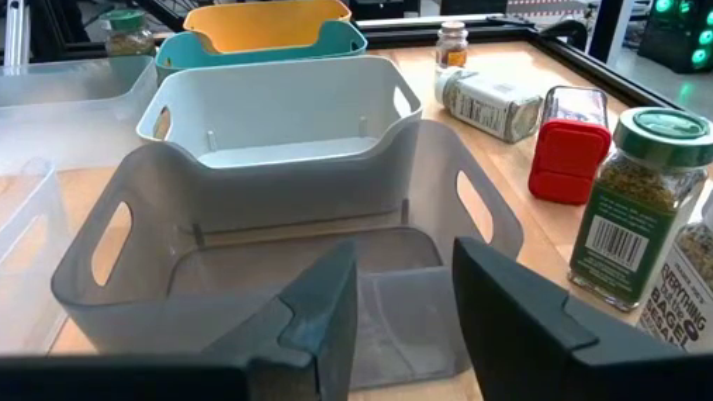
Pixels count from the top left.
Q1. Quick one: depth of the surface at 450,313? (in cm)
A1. 21.0

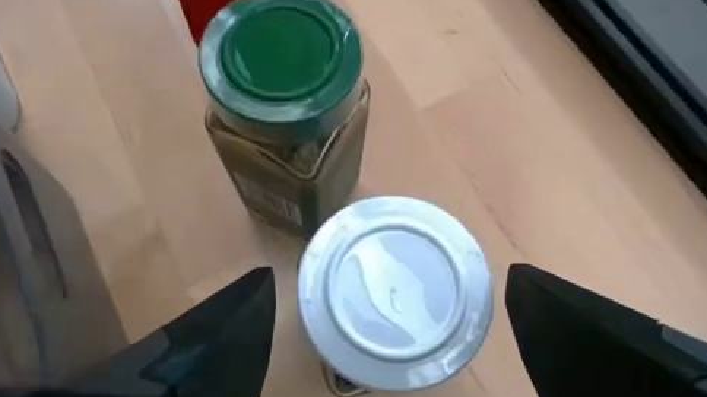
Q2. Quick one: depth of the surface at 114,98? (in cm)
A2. 24.7

